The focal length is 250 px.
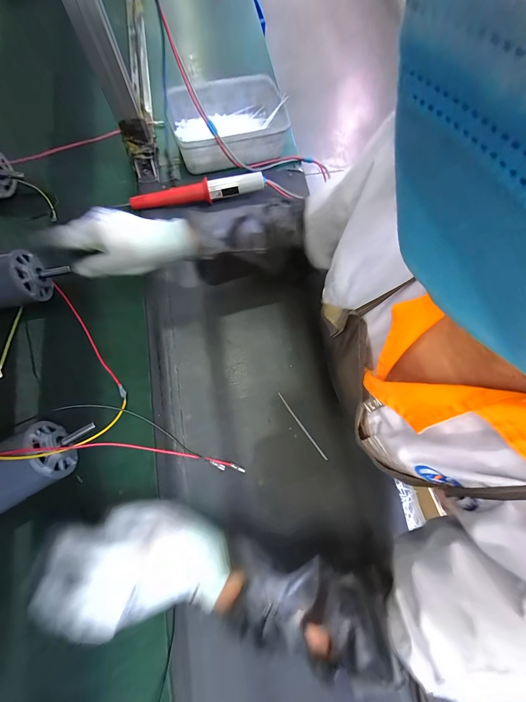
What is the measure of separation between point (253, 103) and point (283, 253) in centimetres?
44.4

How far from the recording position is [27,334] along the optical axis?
0.432 metres

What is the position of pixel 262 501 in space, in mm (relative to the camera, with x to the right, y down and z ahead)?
(-1, 215, 363)

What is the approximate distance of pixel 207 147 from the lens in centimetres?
47.2

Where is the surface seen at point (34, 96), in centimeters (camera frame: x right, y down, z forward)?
(-80.4, -89.2, 89.0)

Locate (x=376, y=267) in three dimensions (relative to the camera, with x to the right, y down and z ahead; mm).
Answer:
(103, -76, 229)

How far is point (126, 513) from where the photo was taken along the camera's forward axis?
26.3 cm

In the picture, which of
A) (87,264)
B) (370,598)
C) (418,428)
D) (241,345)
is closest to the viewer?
(418,428)

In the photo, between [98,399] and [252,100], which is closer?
[98,399]

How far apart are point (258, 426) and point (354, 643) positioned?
0.241m

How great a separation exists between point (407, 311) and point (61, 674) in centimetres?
58.9

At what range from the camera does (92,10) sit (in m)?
0.391

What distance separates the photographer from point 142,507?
271 mm

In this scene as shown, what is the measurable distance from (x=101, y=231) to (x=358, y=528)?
50.9 cm

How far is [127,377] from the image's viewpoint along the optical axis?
404 mm

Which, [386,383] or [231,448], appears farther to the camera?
[231,448]

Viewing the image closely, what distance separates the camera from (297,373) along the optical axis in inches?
16.46

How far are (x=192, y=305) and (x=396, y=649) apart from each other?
0.473 metres

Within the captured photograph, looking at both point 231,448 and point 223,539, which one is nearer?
point 223,539

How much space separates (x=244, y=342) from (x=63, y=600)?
1.111 feet

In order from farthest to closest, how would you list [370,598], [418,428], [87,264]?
[87,264] → [370,598] → [418,428]

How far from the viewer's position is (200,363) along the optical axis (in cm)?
41.1

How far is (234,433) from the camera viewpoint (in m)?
0.389
